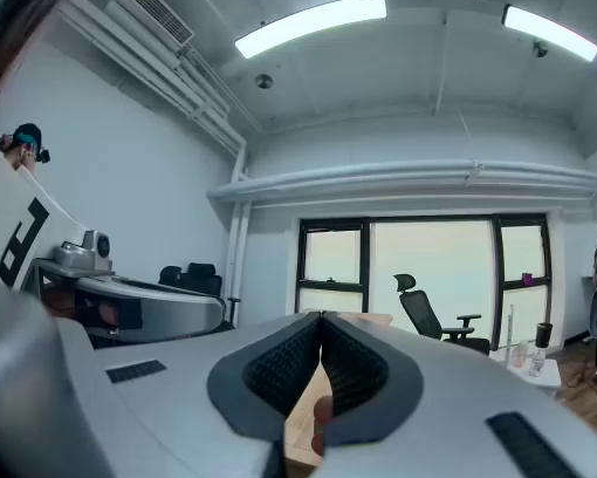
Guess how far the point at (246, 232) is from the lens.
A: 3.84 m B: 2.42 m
B: 2.42 m
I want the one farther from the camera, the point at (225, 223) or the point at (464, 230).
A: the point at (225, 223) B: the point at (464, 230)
A: the point at (225, 223)
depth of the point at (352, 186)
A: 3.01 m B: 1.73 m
B: 1.73 m
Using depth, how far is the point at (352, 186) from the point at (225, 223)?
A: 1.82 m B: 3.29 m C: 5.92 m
A: 1.82 m
